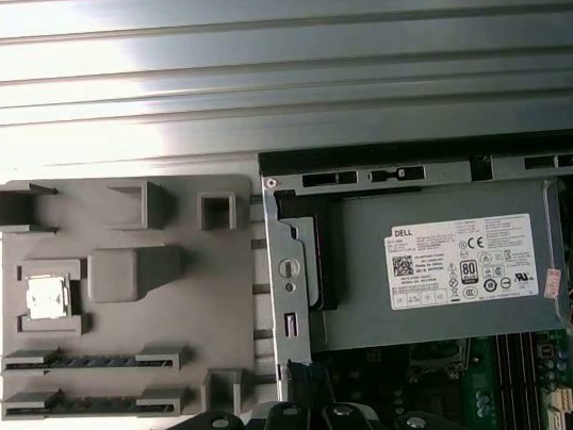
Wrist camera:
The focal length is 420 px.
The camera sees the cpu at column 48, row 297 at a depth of 13.7 in.
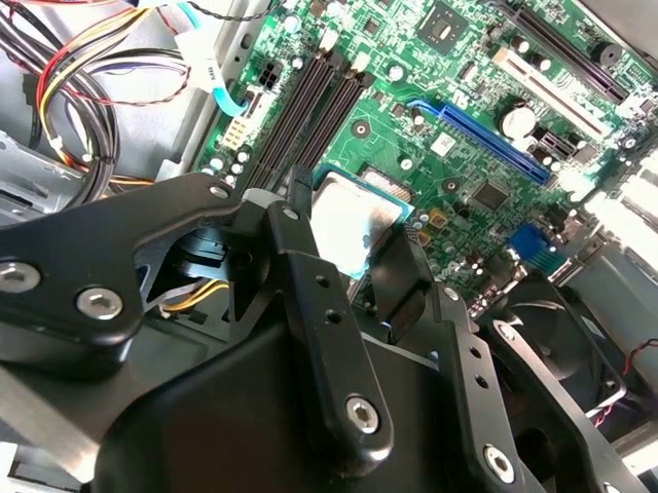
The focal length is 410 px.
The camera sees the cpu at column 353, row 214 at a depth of 5.7 in.
